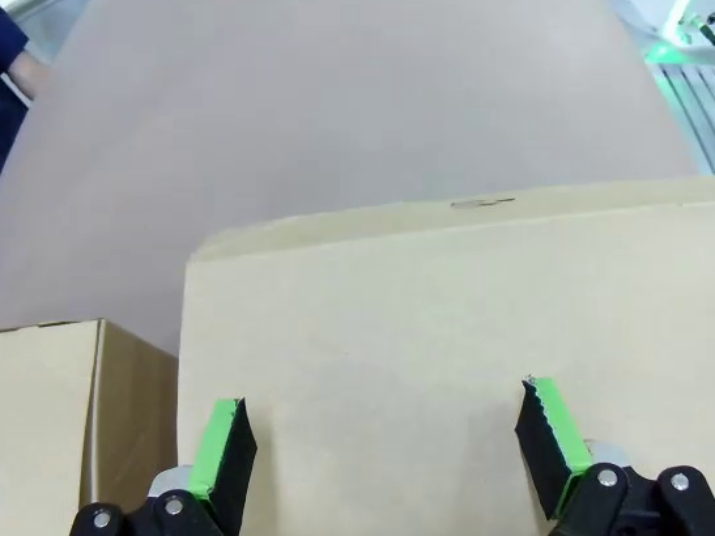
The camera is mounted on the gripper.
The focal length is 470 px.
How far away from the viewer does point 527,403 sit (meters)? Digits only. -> 0.135
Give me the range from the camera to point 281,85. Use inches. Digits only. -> 13.8
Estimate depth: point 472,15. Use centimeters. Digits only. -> 35.4
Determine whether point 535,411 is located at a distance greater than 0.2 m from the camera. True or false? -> false
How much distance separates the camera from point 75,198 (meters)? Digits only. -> 0.345
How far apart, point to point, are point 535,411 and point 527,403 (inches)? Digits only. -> 0.3
